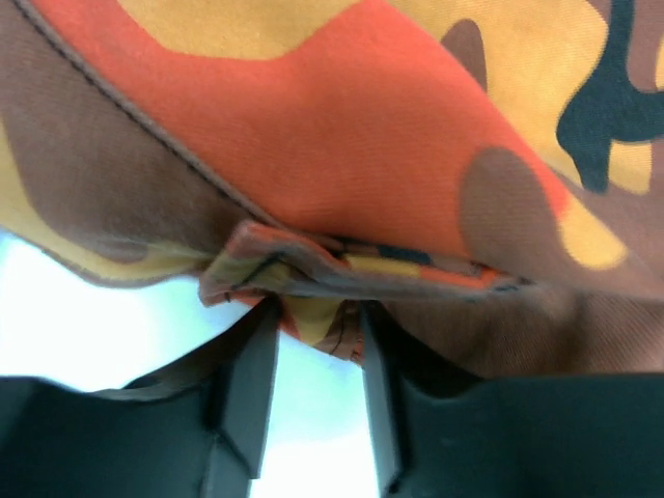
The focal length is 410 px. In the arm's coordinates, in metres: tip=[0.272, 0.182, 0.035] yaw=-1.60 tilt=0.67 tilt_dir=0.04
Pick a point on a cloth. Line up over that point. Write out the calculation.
Cloth: pixel (448, 161)
Where the gripper would land: (319, 304)
Gap right in the image ≈ 0.036 m
Gap up in the image ≈ 0.050 m
Image right, in the arm's axes = (cos(yaw), sin(yaw)) = (cos(-1.60), sin(-1.60)) = (-0.029, -1.000)
Image up, in the arm's axes = (-sin(yaw), cos(yaw)) = (1.000, -0.029)
Move = gap right × image right + gap up × image up = 0.036 × (-0.029, -1.000) + 0.050 × (1.000, -0.029) = (0.049, -0.037) m
Target = tip + move = (0.272, 0.182) + (0.049, -0.037) = (0.321, 0.145) m
Length of the move = √(0.049² + (-0.037)²) = 0.061 m
Lined up before moving (within 0.02 m)? 0.061 ≥ 0.02, so no
